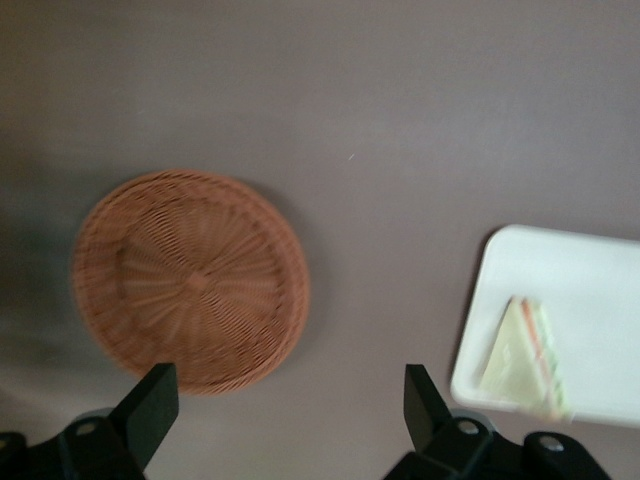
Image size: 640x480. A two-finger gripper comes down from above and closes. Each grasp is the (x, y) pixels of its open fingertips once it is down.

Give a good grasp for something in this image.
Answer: [[527, 419], [566, 377]]

